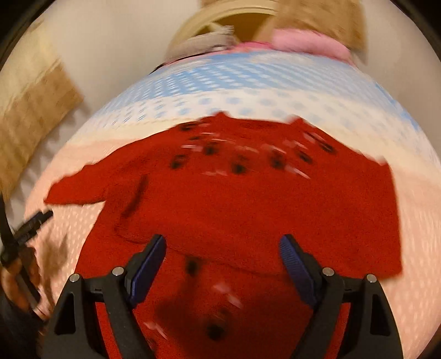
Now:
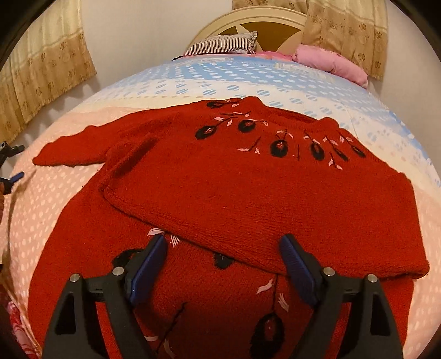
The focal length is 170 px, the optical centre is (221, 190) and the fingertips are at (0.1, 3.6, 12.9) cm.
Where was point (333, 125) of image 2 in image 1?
[301, 125]
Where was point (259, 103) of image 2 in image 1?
[228, 117]
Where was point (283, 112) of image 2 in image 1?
[250, 122]
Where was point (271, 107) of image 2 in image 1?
[239, 119]
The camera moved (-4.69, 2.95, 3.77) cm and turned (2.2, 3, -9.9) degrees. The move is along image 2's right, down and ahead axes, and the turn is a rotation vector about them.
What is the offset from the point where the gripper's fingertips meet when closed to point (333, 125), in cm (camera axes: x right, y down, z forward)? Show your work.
Same point in image 1: (301, 125)
Lens distortion: too large to triangulate
Depth by eye ≈ 21.8 cm
Right of the camera ≈ 18.3 cm
Down from the camera ≈ -10.7 cm
From the fingertips = (right, down, depth) − fingertips = (18.3, -10.7, 21.8) − (0.1, 3.6, 12.9) = (18.2, -14.3, 8.9) cm
Between the fingers? no
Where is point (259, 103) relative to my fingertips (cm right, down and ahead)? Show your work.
Same point in image 1: (228, 117)
Lens distortion: too large to triangulate
Depth by eye ≈ 25.3 cm
Right of the camera ≈ 6.3 cm
Down from the camera ≈ -14.6 cm
From the fingertips = (right, down, depth) − fingertips = (6.3, -14.6, 25.3) − (0.1, 3.6, 12.9) = (6.2, -18.2, 12.4) cm
Between the fingers? no
